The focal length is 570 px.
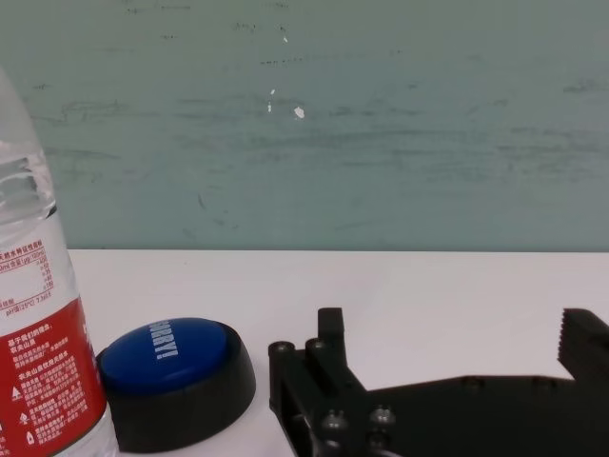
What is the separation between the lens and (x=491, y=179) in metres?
0.462

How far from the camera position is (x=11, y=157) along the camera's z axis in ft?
0.666

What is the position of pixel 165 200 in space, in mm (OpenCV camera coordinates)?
(-141, -34, 549)

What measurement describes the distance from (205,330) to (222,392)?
39mm

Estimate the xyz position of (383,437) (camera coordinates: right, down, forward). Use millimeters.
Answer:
(13, 36, 105)

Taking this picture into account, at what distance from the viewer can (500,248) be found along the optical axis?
48.2cm

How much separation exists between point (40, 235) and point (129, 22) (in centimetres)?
34.3

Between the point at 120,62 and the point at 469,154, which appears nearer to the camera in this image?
the point at 469,154

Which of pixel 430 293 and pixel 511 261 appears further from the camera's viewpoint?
pixel 511 261

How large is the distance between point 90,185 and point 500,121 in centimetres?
38.3

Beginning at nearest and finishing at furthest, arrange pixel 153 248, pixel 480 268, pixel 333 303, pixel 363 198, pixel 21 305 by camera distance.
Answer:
pixel 21 305 < pixel 333 303 < pixel 480 268 < pixel 363 198 < pixel 153 248

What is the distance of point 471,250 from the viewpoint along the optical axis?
1.603ft

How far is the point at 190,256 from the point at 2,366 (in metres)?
0.332

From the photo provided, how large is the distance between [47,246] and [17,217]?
1.7 centimetres

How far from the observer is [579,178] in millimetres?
446

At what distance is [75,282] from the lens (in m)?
0.237

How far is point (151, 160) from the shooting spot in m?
0.538

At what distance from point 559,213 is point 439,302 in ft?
0.451

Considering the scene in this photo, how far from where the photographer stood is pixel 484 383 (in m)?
0.122

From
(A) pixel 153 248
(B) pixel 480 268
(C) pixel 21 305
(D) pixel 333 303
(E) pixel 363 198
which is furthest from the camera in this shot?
(A) pixel 153 248

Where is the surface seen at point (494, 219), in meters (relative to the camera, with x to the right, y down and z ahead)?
(0.148, -0.014, 0.473)

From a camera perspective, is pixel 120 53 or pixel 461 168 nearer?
pixel 461 168

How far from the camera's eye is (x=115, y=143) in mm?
542
